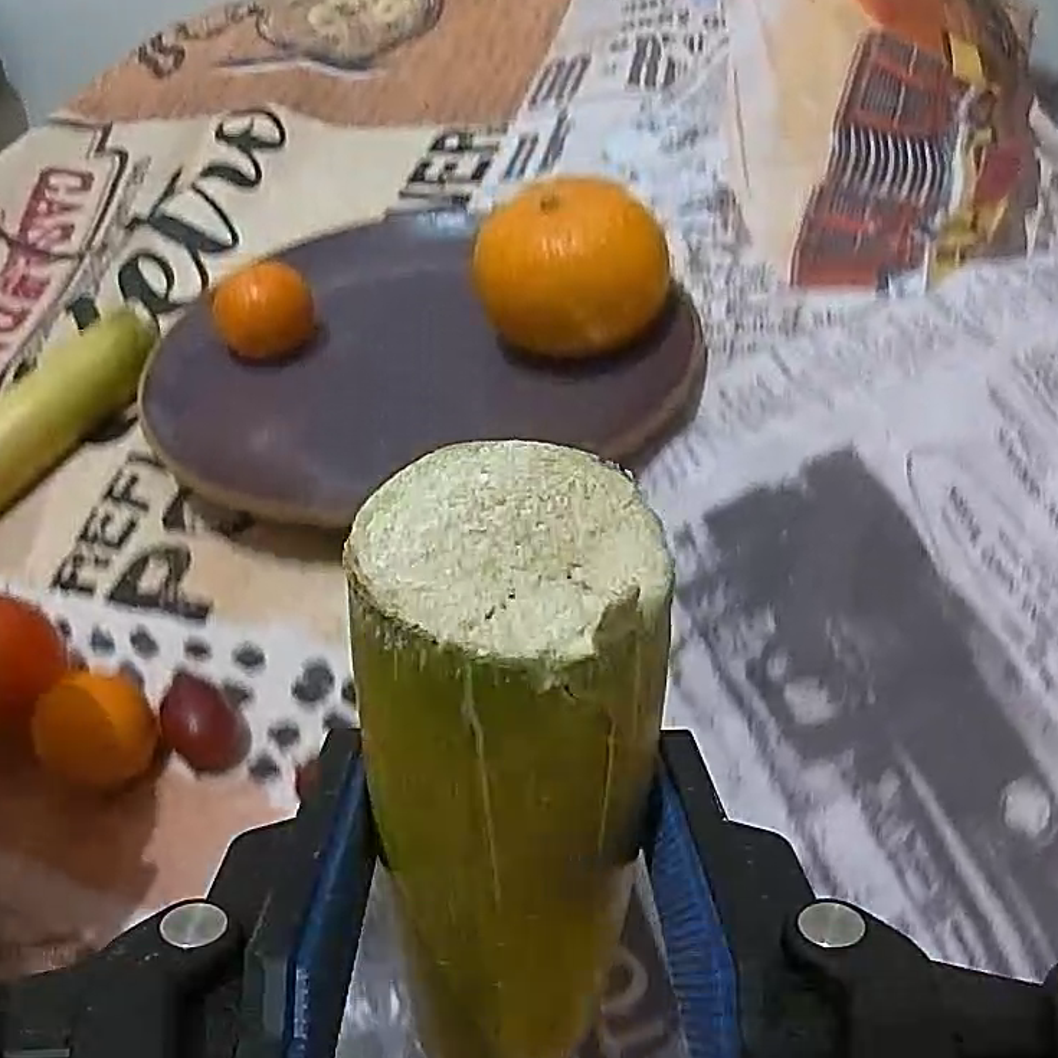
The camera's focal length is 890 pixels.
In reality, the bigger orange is 6.5 centimetres wide.
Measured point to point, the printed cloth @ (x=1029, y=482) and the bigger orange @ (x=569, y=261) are 16.0 centimetres apart.
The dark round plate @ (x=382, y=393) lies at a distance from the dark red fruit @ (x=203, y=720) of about 13.7 centimetres.
